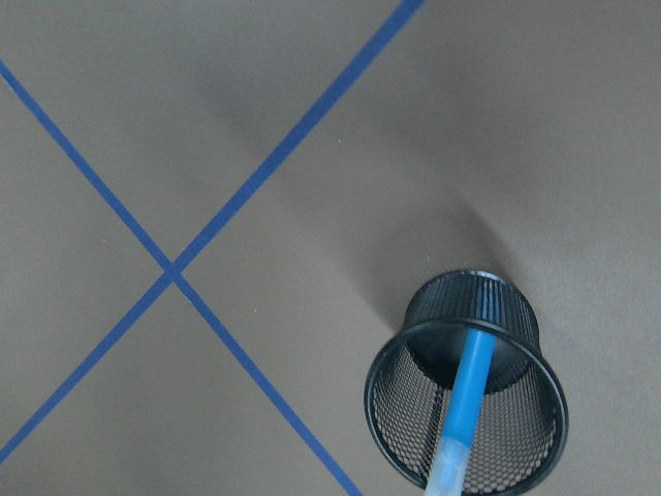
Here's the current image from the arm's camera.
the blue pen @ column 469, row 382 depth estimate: 23 cm.
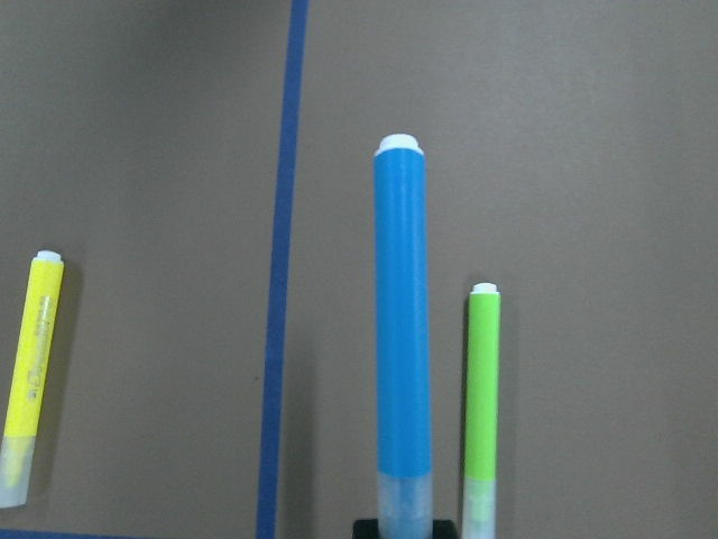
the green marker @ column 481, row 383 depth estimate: 26 cm.
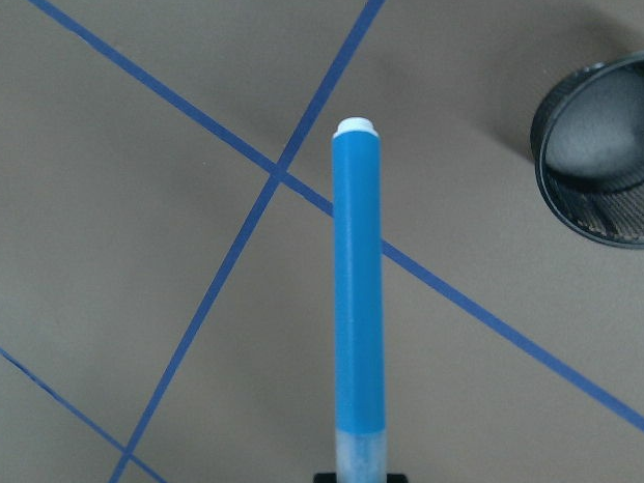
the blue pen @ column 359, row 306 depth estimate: 14 cm.
